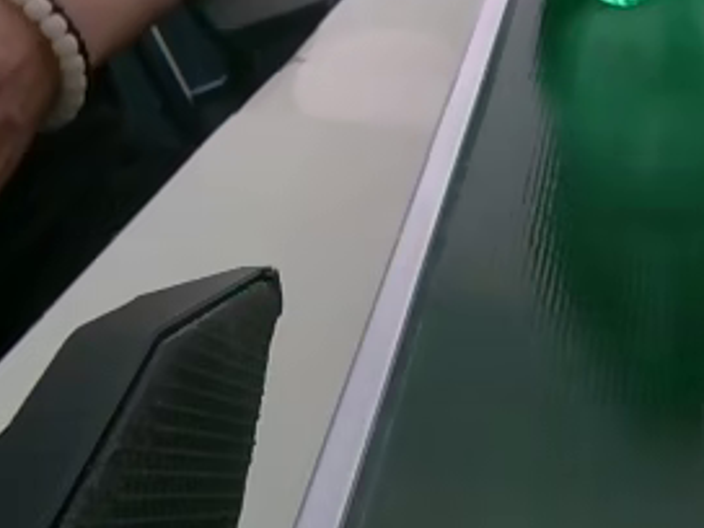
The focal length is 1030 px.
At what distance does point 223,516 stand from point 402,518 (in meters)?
0.04

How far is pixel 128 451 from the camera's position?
72mm

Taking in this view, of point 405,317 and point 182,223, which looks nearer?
point 405,317

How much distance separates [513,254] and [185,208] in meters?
0.19

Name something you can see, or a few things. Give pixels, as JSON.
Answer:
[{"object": "belt", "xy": [687, 433]}]

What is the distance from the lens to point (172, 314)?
8.7 cm

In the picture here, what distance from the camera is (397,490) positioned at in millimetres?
126

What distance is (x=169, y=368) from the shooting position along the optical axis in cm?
8.1

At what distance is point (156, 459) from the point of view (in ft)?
0.25

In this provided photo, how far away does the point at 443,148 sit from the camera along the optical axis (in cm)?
18.8

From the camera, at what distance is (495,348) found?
141 mm

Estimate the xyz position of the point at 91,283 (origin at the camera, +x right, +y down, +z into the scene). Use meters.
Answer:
(-0.074, 0.005, 0.312)

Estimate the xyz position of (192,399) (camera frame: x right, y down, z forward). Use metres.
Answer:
(-0.012, 0.011, 0.085)

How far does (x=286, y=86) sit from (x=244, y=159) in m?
0.04

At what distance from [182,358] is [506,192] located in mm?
98

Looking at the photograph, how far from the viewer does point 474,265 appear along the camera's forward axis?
0.15 metres

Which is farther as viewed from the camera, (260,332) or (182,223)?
(182,223)
